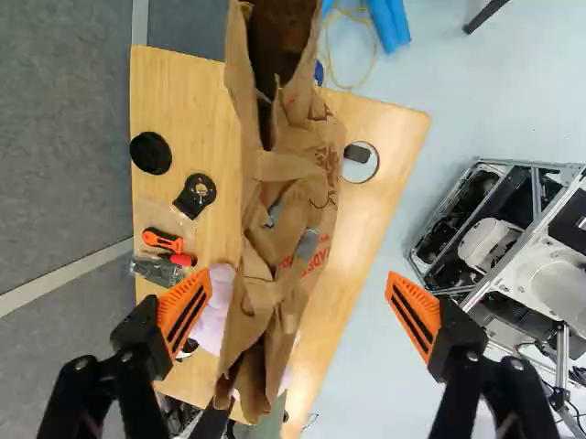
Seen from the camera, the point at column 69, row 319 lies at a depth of 50.7 cm.
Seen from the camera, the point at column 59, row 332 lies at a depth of 49.2 cm.
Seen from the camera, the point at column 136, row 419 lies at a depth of 7.9 cm.
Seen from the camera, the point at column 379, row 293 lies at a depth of 127.2 cm.
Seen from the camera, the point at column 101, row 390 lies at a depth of 10.1 cm.
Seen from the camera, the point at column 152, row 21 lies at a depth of 48.9 cm.
